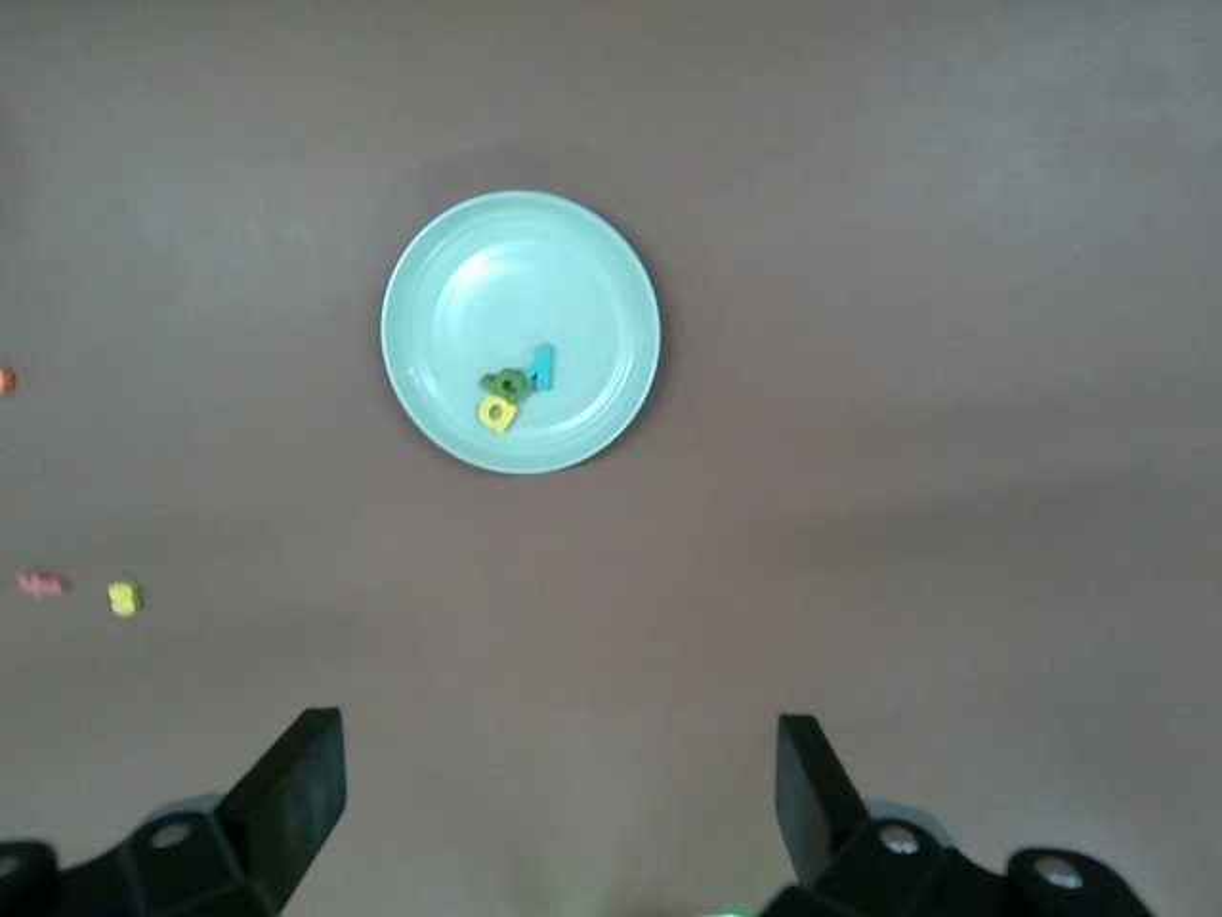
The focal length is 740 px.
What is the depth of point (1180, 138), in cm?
50.8
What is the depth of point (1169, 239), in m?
0.52
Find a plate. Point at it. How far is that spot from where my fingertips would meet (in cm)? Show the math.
Where the fingertips would meet: pixel (567, 730), depth: about 16.4 cm
Plate: pixel (516, 272), depth: about 53.2 cm
Ahead = object depth - fingertip depth = 53.2 - 16.4 = 36.8 cm
Right of the fingertips: about -6.1 cm
Down from the fingertips: about -19.6 cm
Straight-line distance = sqrt(ahead^2 + right^2 + down^2) = sqrt(36.8^2 + (-6.1)^2 + (-19.6)^2) = 42.1 cm
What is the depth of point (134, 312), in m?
0.55
